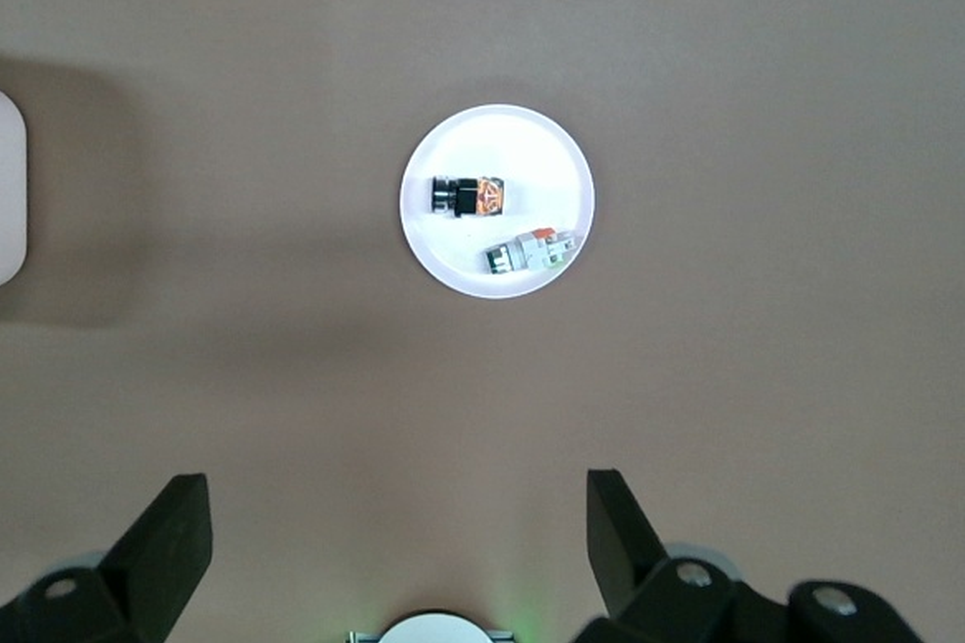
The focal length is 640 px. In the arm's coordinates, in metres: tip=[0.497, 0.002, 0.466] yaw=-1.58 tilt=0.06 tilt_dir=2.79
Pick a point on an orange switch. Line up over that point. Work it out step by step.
Orange switch: pixel (470, 197)
Where the gripper would land: (433, 229)
Offset right in the picture ≈ 0.035 m
Offset up in the picture ≈ 0.033 m
Picture right, in the arm's axes = (cos(yaw), sin(yaw)) = (cos(-1.58), sin(-1.58)) = (-0.009, -1.000)
Picture up, in the arm's axes = (-sin(yaw), cos(yaw)) = (1.000, -0.009)
Move = offset right × picture right + offset up × picture up = 0.035 × (-0.009, -1.000) + 0.033 × (1.000, -0.009) = (0.033, -0.035) m
New position = tip + move = (0.497, 0.002) + (0.033, -0.035) = (0.530, -0.033) m
Distance to move = √(0.033² + (-0.035)²) = 0.048 m
Already lined up (within 0.02 m)? 0.048 ≥ 0.02, so no
